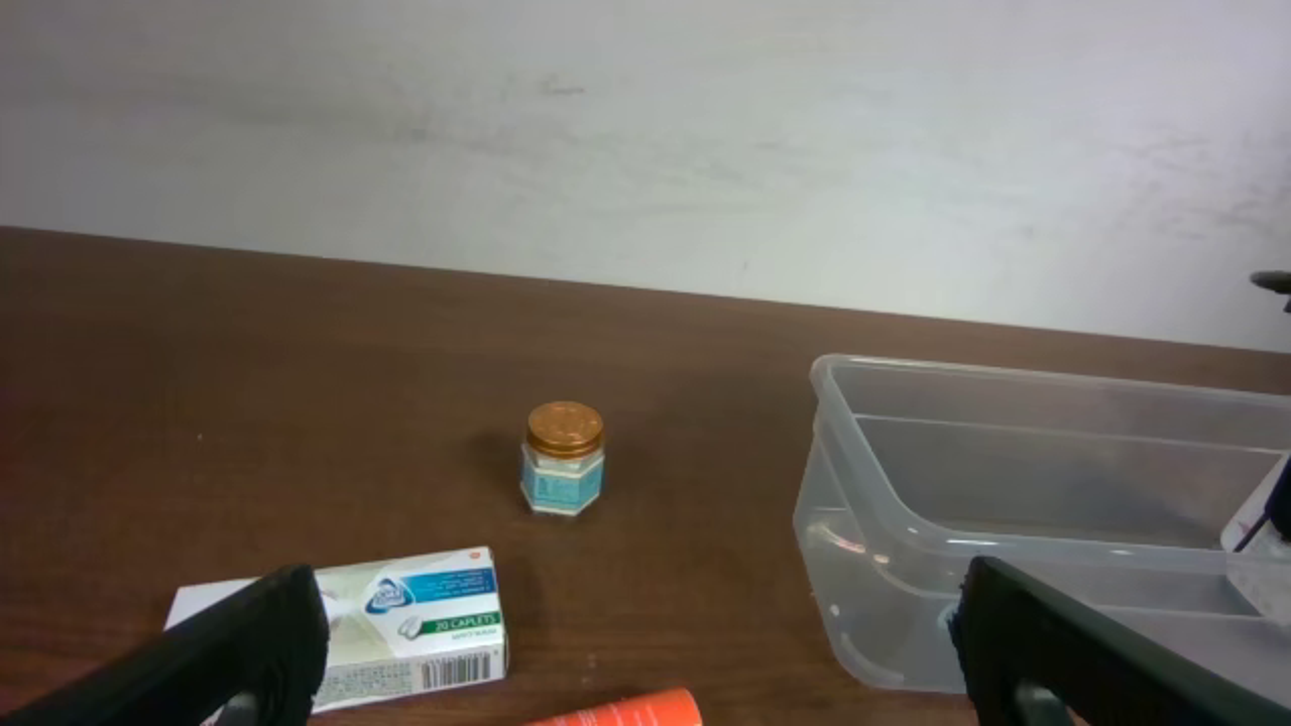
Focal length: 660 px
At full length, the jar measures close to 5.9 centimeters.
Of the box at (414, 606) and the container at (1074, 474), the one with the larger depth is the container.
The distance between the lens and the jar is 33.1 centimeters.
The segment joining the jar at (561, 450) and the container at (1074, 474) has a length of 28.8 centimeters.
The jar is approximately 4.2 centimeters in width.
